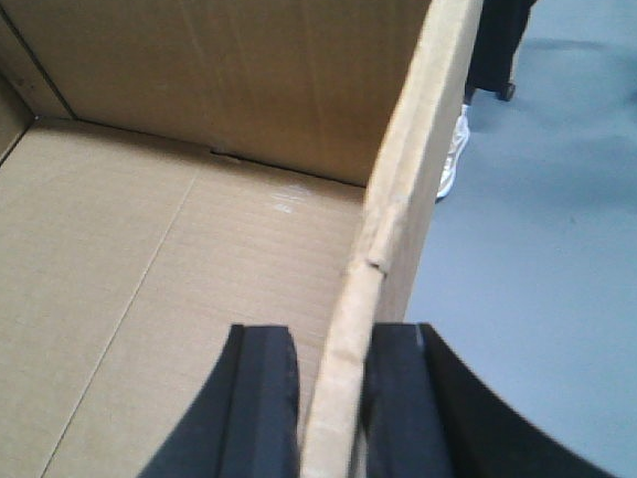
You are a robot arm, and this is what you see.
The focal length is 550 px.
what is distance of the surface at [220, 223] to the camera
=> Roughly 13.3 inches.
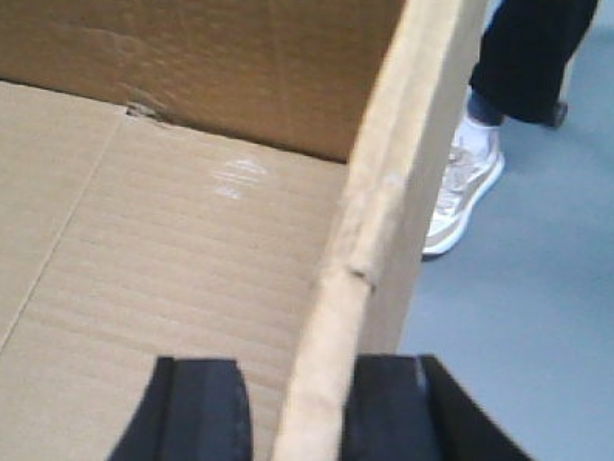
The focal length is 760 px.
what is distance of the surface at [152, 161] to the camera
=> Roughly 14.2 inches.
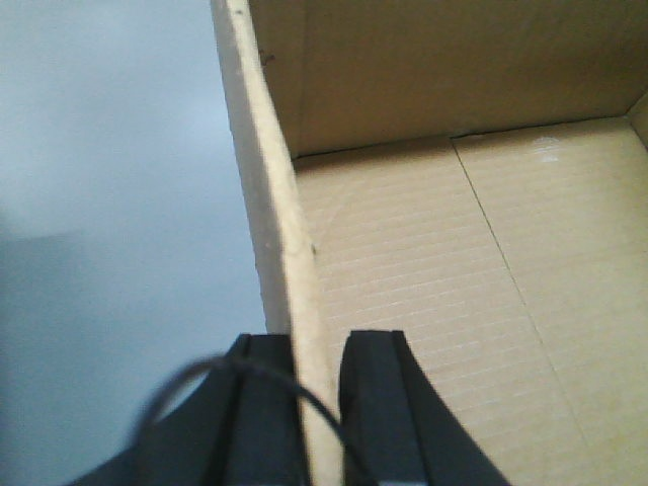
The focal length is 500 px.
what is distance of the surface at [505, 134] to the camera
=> Roughly 14.2 inches.
